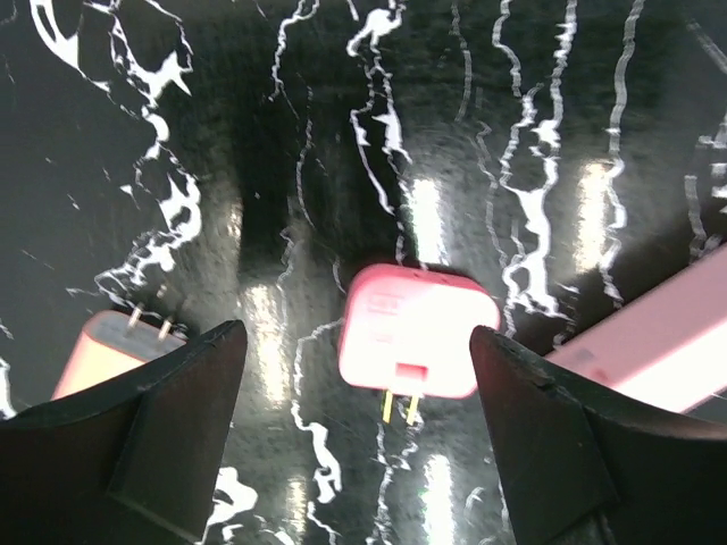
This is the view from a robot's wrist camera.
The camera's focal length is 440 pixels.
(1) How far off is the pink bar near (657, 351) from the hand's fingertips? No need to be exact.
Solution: Approximately 13 centimetres
